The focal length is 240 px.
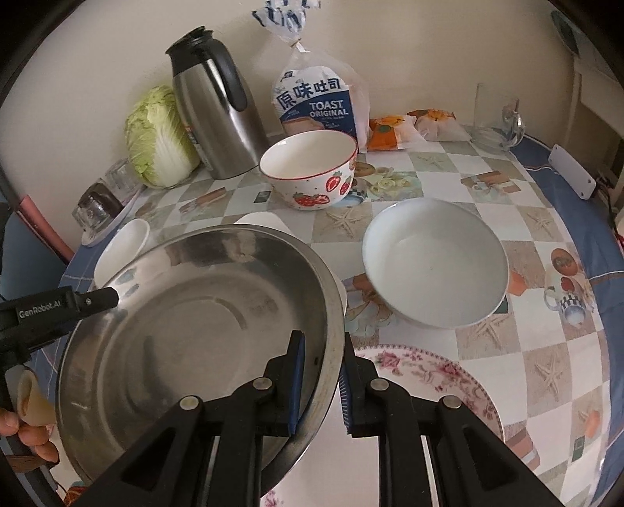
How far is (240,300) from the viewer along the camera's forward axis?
18.5 cm

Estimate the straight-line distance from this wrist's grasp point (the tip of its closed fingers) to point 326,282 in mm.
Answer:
32

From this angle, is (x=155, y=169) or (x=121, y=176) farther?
(x=121, y=176)

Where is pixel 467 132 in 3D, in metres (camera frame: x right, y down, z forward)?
(0.261, -0.245, 0.298)

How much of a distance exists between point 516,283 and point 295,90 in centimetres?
35.6

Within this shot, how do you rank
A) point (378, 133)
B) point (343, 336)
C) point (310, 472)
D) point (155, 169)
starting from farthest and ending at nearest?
point (155, 169)
point (378, 133)
point (310, 472)
point (343, 336)

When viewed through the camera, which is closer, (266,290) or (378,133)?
(266,290)

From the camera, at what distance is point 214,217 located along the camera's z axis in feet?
1.04

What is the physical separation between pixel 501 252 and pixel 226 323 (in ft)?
0.73

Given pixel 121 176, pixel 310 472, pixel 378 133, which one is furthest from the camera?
pixel 121 176

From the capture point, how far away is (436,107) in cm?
35.4

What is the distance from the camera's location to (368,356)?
155mm

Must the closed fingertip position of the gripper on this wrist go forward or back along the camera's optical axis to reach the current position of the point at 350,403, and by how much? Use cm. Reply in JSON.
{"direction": "back", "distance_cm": 5.5}

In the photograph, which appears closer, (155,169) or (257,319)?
(257,319)

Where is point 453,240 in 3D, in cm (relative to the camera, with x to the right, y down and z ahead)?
(11.8, -3.0, 18.0)

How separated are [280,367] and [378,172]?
290 mm

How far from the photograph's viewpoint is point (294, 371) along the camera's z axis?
0.292ft

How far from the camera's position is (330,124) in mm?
297

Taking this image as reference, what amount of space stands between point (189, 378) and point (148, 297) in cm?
10.5

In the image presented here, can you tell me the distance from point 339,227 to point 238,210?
0.15 m

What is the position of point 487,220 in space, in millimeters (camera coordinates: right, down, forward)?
(201, -64, 223)

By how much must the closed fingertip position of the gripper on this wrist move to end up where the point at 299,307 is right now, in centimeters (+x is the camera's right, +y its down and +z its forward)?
(-1.2, -1.5, 2.8)

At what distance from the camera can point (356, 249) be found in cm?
23.6

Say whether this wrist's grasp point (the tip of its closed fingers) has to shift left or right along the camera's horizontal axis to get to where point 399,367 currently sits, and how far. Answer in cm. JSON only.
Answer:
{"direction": "right", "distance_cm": 5.8}

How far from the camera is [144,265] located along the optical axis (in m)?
0.20

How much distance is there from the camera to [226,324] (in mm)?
177

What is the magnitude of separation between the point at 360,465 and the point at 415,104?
55.8 cm
